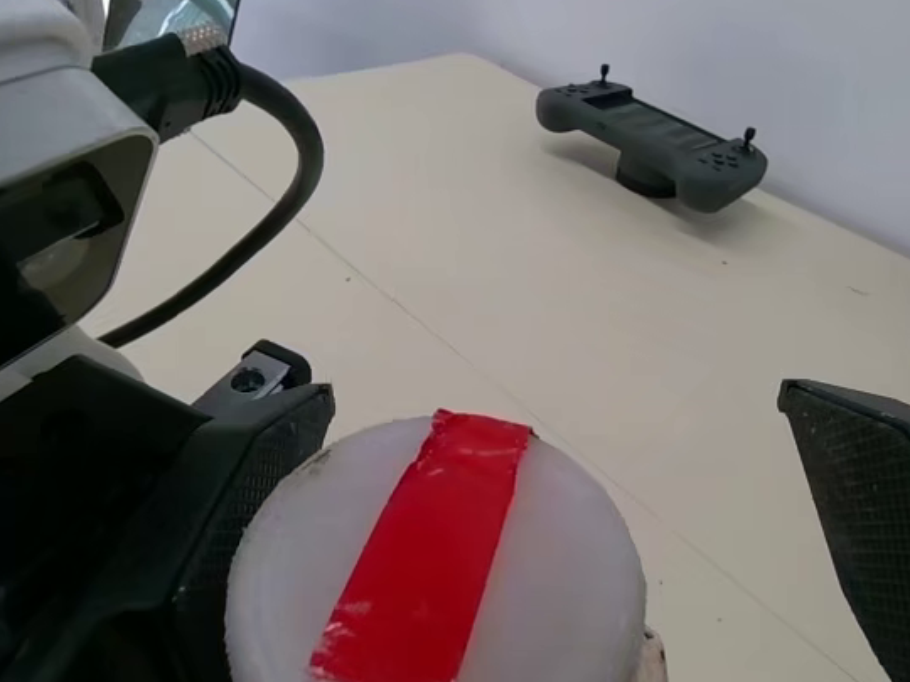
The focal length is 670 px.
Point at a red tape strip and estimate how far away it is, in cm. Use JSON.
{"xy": [433, 568], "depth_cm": 6.3}
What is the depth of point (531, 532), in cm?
6.5
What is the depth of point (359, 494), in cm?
6.9
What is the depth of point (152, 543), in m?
0.062
